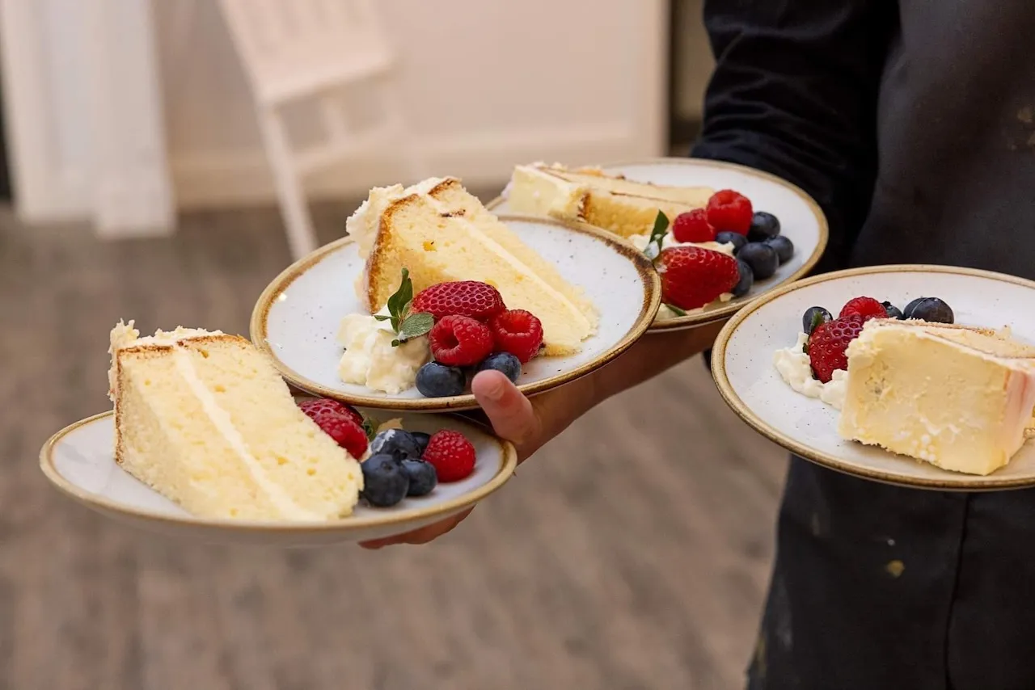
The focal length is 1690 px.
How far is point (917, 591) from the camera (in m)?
0.923
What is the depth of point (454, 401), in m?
0.756
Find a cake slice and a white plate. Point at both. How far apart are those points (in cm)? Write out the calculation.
Cake slice: pixel (222, 431), depth ≈ 74.5 cm
White plate: pixel (159, 514), depth ≈ 67.8 cm
Offset in the image plane ≈ 3.3 cm
Depth offset = 74.5 − 67.8 = 6.7 cm
Straight-line distance = √(offset in the image plane² + depth offset²) = √(3.3² + 6.7²) = 7.5 cm
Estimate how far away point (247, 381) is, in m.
0.767
